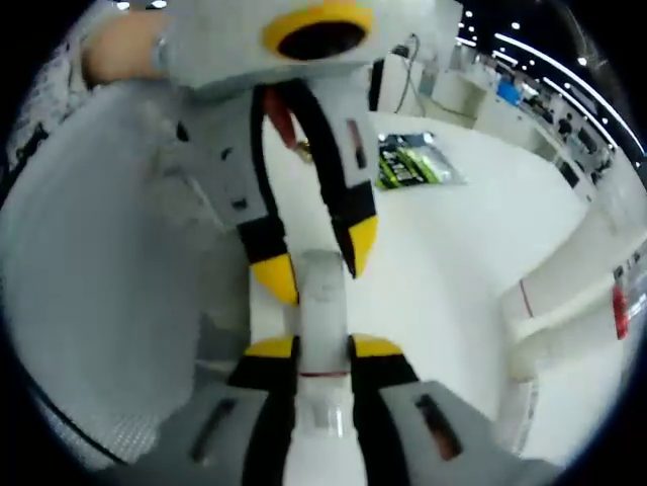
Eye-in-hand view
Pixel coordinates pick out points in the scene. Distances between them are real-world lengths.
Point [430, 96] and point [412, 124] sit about 142.2 in from each other.
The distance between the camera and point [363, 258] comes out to 5.2 in.
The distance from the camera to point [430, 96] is 104.4 in.
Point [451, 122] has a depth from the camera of 86.2 in.
